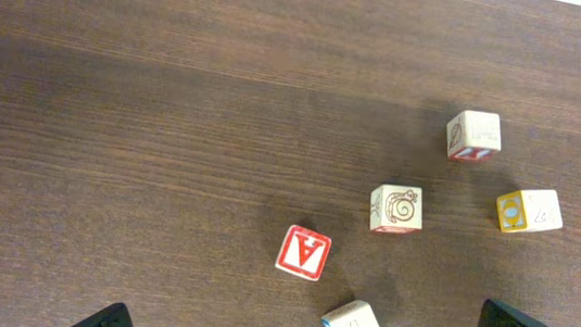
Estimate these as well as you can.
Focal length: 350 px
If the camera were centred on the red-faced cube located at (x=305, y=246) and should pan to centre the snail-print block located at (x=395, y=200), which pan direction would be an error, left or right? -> left
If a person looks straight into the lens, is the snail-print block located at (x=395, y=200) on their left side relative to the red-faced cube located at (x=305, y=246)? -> yes
